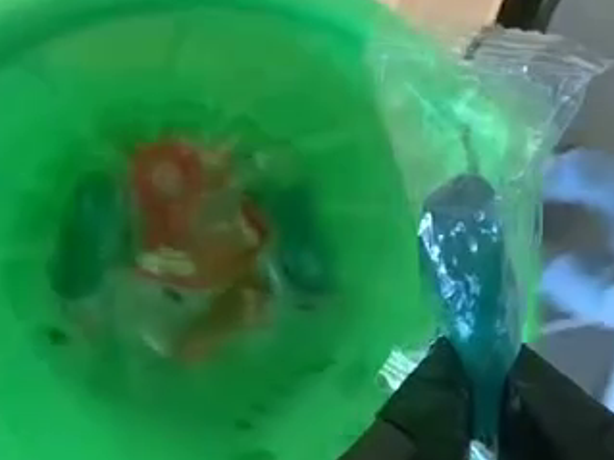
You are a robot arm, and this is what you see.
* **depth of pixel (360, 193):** 8.8 inches.
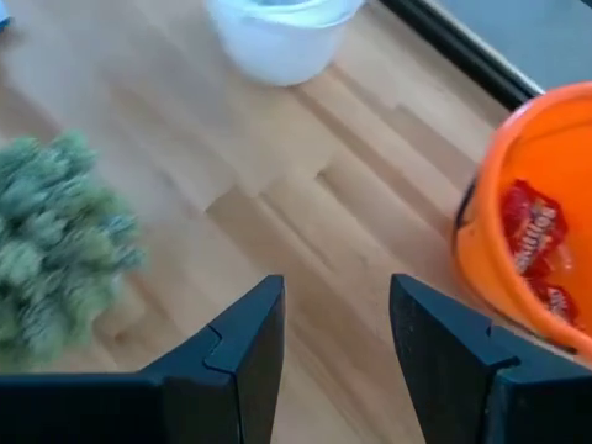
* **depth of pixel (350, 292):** 13.2 inches.
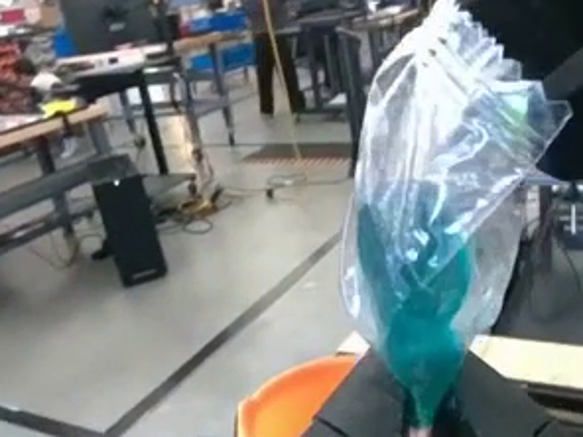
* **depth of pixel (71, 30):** 173.8 inches.
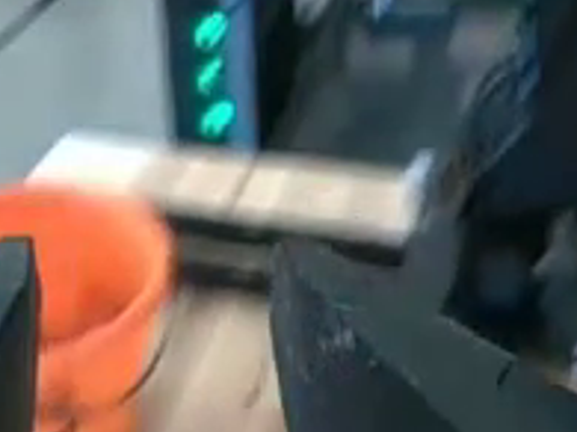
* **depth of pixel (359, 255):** 29.4 inches.
